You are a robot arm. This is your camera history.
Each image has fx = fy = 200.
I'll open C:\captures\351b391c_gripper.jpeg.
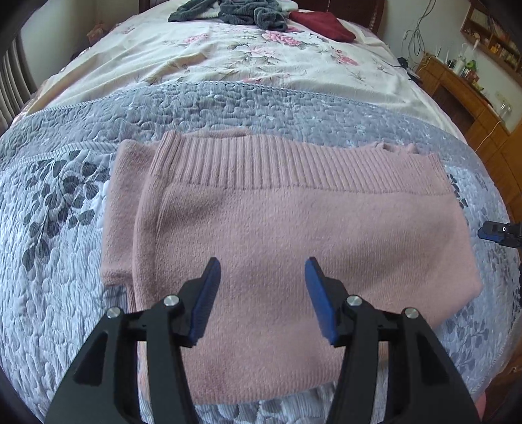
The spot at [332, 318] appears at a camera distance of 7.0cm.
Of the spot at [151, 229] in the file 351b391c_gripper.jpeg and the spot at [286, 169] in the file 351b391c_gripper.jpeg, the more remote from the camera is the spot at [286, 169] in the file 351b391c_gripper.jpeg.
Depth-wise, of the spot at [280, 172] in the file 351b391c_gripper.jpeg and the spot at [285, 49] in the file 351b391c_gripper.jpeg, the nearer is the spot at [280, 172] in the file 351b391c_gripper.jpeg.
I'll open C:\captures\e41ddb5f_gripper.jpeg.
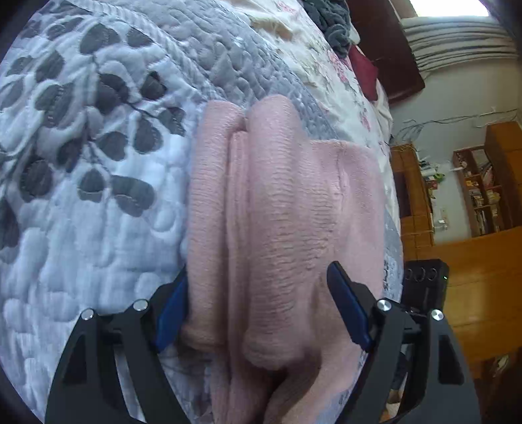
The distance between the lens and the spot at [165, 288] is 8.6cm.
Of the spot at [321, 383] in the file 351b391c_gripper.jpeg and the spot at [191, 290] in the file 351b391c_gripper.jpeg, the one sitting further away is the spot at [321, 383] in the file 351b391c_gripper.jpeg.
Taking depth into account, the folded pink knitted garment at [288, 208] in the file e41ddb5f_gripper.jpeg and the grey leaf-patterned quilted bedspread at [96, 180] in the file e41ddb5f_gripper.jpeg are 9.8cm apart.
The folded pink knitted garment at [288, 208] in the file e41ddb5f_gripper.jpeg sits 9.9cm from the camera.
